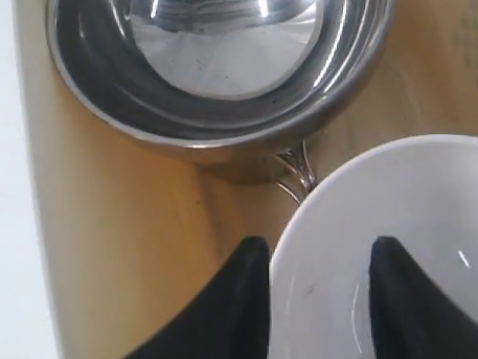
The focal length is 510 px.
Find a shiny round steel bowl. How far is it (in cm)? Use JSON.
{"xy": [215, 31], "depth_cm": 19.7}
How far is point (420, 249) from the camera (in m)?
0.173
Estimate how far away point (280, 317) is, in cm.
15.3
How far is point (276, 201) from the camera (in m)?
0.282
